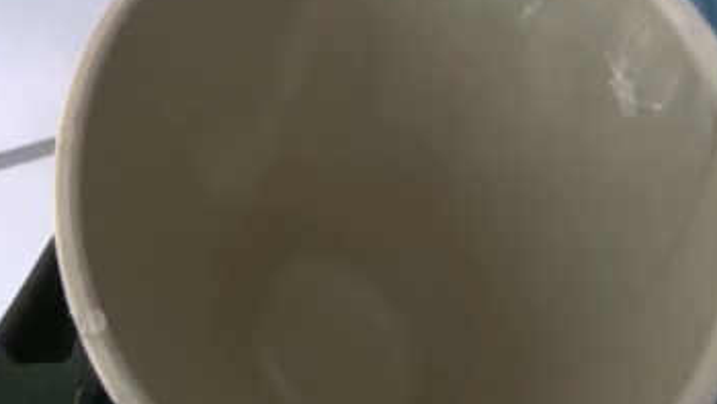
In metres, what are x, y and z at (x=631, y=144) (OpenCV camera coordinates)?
(0.037, -0.008, 0.093)

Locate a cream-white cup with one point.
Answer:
(410, 212)

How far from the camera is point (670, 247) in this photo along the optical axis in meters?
0.086

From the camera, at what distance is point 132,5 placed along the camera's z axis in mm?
78

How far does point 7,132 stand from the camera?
27.6cm

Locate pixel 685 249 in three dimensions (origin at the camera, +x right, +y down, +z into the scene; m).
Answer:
(0.039, 0.006, 0.083)

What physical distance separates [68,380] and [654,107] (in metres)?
0.080

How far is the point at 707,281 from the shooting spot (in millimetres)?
77

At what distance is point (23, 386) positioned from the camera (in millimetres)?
73

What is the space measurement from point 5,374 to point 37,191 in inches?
9.40

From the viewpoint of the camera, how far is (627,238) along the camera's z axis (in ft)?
0.314

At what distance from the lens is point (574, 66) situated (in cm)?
9.6

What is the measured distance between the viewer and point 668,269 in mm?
86
